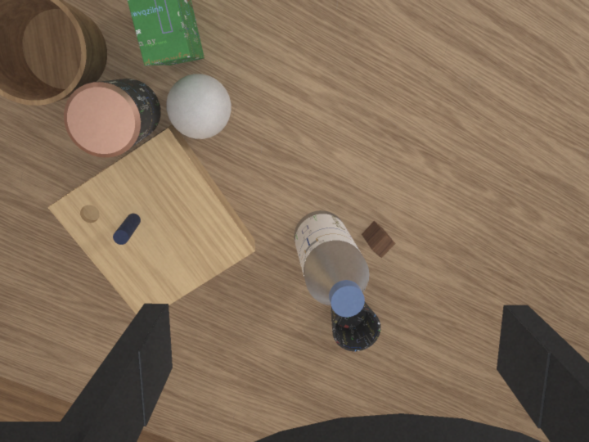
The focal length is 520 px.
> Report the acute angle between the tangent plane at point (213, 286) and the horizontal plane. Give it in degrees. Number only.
0
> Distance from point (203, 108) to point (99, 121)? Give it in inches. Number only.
4
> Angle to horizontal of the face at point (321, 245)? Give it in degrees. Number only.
89
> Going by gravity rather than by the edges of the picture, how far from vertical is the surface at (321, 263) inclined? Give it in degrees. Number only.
27
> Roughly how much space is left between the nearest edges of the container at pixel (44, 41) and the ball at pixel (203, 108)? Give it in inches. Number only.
3
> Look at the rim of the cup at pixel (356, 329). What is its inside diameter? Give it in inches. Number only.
2
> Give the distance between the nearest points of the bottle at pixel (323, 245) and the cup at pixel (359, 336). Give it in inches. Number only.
2
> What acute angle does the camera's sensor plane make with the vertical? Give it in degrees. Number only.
73
